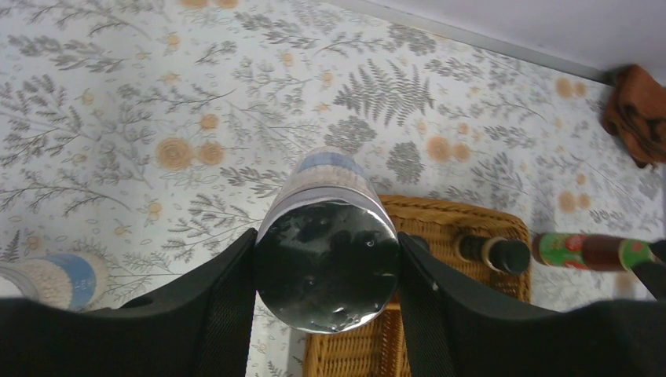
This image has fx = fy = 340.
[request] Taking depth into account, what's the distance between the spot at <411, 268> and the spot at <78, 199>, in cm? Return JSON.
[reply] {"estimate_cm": 39.1}
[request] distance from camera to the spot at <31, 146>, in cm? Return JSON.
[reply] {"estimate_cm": 35.1}
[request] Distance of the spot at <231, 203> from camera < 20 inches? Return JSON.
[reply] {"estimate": true}
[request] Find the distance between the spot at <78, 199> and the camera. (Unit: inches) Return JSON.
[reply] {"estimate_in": 14.2}
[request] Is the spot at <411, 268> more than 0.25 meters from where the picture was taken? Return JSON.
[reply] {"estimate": false}
